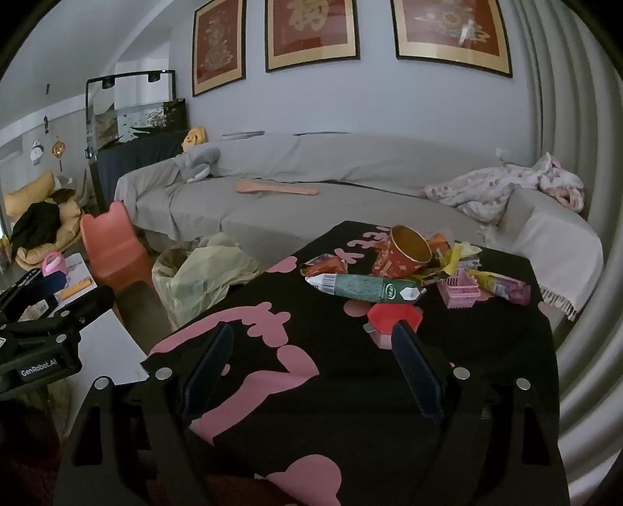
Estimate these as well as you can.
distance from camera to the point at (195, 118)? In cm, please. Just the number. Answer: 184
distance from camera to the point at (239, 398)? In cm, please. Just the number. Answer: 22
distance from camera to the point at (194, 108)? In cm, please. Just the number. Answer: 179
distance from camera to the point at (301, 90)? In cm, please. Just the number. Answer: 131
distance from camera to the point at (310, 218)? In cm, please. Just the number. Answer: 84
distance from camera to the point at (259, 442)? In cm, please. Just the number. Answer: 18
